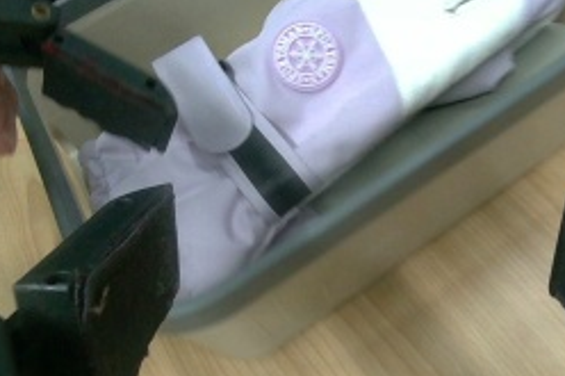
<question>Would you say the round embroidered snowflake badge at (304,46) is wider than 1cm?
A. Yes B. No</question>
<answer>A.</answer>
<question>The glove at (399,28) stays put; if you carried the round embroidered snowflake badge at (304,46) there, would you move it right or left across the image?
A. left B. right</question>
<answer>B.</answer>
